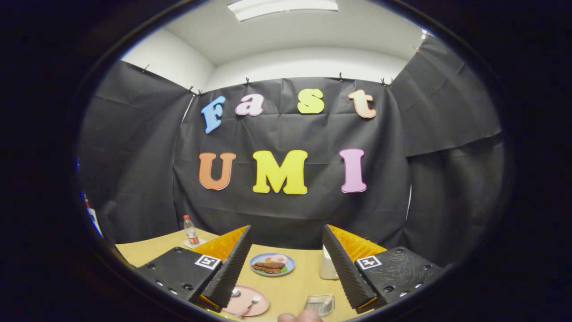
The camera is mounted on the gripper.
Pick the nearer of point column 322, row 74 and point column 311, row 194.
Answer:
point column 311, row 194
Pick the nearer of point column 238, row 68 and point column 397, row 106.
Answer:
point column 397, row 106
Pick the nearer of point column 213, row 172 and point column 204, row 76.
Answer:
point column 213, row 172
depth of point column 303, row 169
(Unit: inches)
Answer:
34.9
